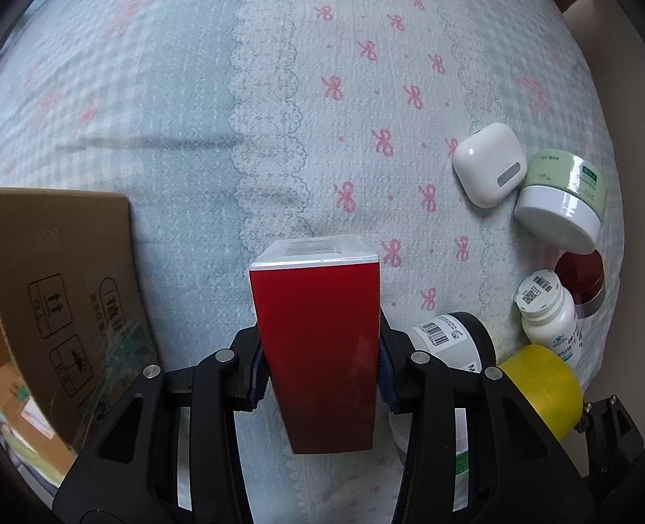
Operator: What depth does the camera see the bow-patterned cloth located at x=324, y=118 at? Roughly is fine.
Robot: 0.11 m
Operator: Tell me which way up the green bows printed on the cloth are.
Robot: The bows printed on the cloth are pink, not green.
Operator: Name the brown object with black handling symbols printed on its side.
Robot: A cardboard box
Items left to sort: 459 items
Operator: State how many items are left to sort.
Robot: 459 items
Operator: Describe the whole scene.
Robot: A black gripper holds a red and white box above a pale blue and white cloth with a bow pattern. To the right are several small containers, including a white bottle, a jar with a green band and a yellow object, along with a small white rounded case. A cardboard box stands on the left.
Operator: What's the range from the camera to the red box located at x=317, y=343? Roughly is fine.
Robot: 0.08 m
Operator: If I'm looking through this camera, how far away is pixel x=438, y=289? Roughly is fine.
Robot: 0.13 m
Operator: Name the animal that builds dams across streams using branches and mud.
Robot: The beaver
